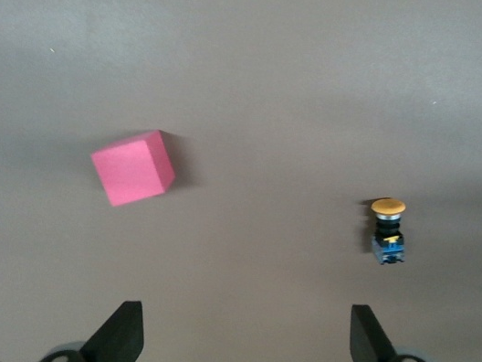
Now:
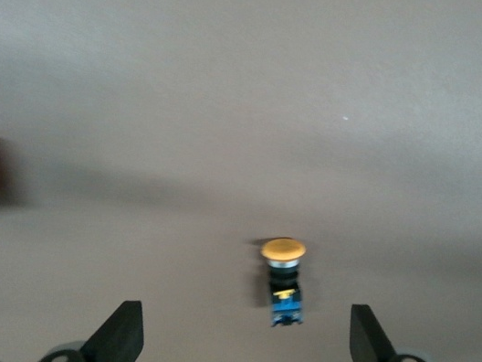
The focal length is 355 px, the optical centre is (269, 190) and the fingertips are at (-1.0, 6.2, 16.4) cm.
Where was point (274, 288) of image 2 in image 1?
[382, 236]
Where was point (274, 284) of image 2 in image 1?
[382, 233]
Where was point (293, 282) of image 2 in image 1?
[397, 231]
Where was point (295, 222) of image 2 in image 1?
[394, 186]
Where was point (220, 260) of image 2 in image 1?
[337, 218]
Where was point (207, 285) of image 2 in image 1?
[327, 238]
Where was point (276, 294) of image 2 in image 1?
[385, 240]
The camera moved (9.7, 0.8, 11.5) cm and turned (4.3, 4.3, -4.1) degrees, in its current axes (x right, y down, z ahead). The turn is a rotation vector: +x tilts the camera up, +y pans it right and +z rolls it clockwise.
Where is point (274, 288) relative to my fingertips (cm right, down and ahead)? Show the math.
Same point in image 1: (382, 236)
Lens distortion: small
Corrected for the turn = (382, 236) rotated by (-4.3, -4.3, 4.1) degrees = (350, 269)
Parallax in x = 350 - 274 = 76 px
Pixels from centre = 350 - 269 = 81 px
Depth = (focal length * move right - pixels from centre * move ahead) / parallax = (355 * 9.7 - 81 * 11.5) / 76 = (3443.5 - 931.5) / 76 = 2512 / 76 = 33.1 cm
Right of the camera = (x - centre x) * depth / focal length = (274 - 269) * 33.1 / 355 = 0.5 cm
Down from the camera = (y - centre y) * depth / focal length = (288 - 190) * 33.1 / 355 = 9.1 cm
Offset = (right, down, depth) - fingertips = (0.5, 9.1, 33.1) - (-1.0, 6.2, 16.4) = (1.5, 2.9, 16.7) cm
Would the fingertips close on that exact spot? no
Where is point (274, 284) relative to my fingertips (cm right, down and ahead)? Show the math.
Same point in image 1: (382, 233)
Lens distortion: small
Corrected for the turn = (382, 233) rotated by (-4.3, -4.3, 4.1) degrees = (350, 266)
Parallax in x = 350 - 274 = 76 px
Pixels from centre = 350 - 269 = 81 px
Depth = (focal length * move right - pixels from centre * move ahead) / parallax = (355 * 9.7 - 81 * 11.5) / 76 = (3443.5 - 931.5) / 76 = 2512 / 76 = 33.1 cm
Right of the camera = (x - centre x) * depth / focal length = (274 - 269) * 33.1 / 355 = 0.5 cm
Down from the camera = (y - centre y) * depth / focal length = (284 - 190) * 33.1 / 355 = 8.8 cm
Offset = (right, down, depth) - fingertips = (0.5, 8.8, 33.1) - (-1.0, 6.2, 16.4) = (1.5, 2.6, 16.7) cm
Would the fingertips close on that exact spot? no
